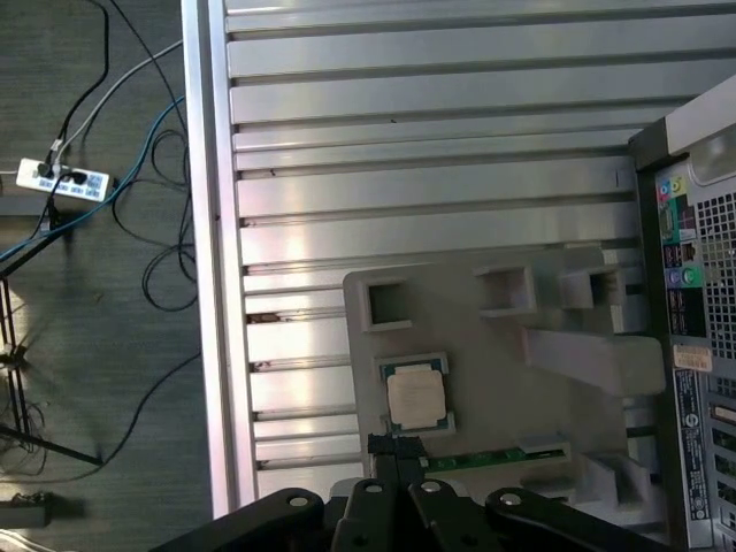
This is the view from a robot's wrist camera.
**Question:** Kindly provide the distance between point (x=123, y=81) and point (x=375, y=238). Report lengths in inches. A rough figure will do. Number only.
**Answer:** 46

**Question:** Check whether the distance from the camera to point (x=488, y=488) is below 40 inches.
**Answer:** yep

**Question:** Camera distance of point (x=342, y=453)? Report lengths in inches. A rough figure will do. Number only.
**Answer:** 15

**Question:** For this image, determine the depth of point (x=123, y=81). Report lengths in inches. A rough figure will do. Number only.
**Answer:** 48

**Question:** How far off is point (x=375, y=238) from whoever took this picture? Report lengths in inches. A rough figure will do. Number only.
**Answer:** 15

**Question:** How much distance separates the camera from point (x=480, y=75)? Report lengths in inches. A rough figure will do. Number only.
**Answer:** 15

